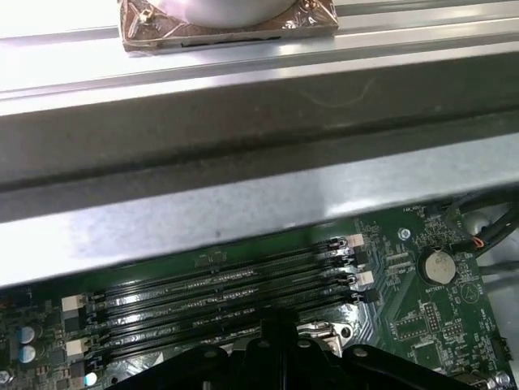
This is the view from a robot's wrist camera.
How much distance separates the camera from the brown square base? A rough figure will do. 0.22 m
